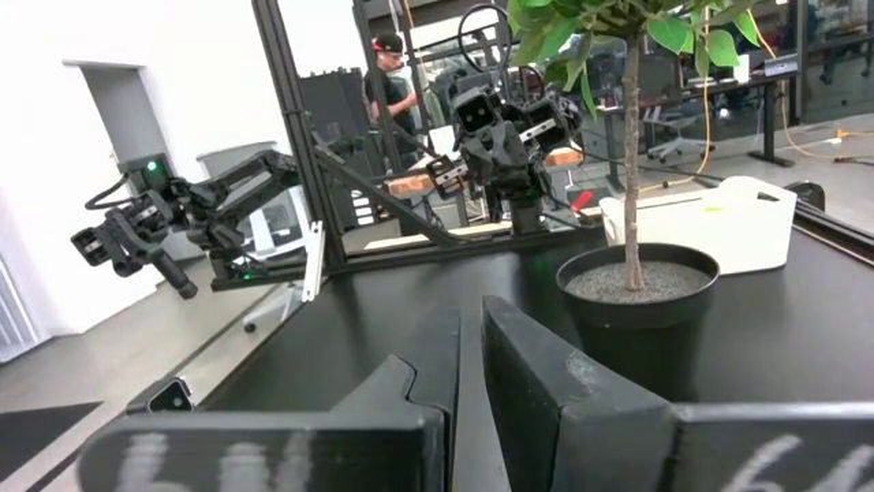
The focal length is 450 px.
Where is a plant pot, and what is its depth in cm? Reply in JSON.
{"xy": [638, 336], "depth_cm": 32.2}
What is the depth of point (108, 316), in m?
3.69
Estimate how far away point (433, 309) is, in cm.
60.1
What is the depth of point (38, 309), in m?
3.42
